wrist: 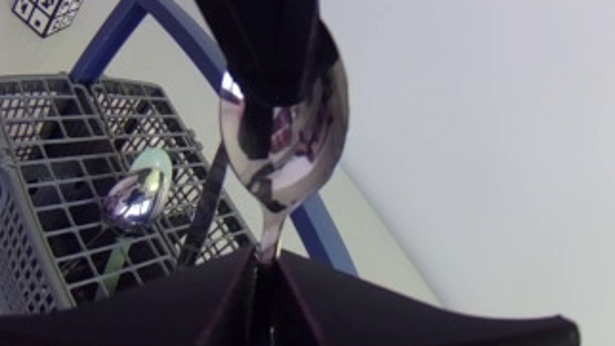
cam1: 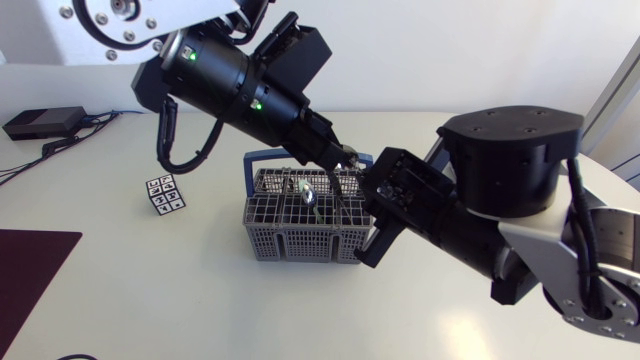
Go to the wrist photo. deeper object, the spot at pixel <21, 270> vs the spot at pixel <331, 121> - the spot at pixel <21, 270>
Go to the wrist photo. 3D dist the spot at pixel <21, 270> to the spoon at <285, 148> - 8 inches
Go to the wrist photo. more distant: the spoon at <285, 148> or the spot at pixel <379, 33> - the spot at pixel <379, 33>
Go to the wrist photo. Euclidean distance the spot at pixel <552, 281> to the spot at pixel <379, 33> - 21 inches
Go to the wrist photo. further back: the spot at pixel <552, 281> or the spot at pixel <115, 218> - the spot at pixel <552, 281>
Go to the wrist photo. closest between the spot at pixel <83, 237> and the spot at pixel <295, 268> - the spot at pixel <295, 268>
